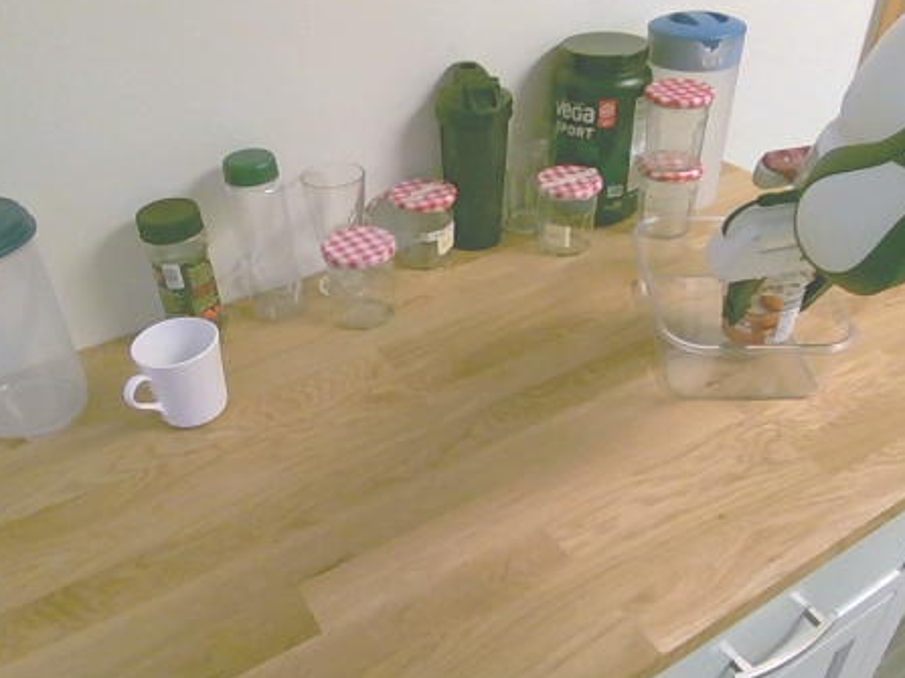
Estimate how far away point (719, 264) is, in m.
0.69
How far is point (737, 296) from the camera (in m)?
0.77
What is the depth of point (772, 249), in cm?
68.3
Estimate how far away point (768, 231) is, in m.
0.66
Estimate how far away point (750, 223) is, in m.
0.66
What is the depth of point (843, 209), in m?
0.50
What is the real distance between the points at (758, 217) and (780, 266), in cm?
7.4
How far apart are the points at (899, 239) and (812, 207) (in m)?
0.06
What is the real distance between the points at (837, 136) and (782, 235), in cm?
9.0
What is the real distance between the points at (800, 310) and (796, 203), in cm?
18.6
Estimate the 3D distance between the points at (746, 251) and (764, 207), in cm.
4.3
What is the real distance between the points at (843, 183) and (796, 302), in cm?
33.1
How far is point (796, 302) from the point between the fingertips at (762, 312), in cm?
3.4
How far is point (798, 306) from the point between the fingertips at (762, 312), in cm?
3.5
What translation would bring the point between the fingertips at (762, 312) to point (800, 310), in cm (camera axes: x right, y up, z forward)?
3.5, 0.1, -1.0
